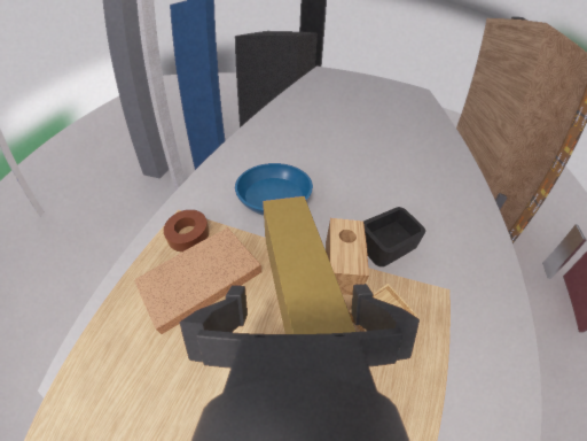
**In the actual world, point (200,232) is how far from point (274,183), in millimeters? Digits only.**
165

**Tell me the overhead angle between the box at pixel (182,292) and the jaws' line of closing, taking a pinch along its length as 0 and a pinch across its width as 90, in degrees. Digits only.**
41

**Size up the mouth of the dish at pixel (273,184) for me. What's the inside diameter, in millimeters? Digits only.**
116

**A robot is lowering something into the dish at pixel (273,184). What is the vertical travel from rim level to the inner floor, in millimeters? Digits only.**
22

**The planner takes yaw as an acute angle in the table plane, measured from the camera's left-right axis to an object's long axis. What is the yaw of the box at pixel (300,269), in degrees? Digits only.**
77

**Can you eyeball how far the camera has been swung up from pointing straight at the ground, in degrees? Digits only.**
45

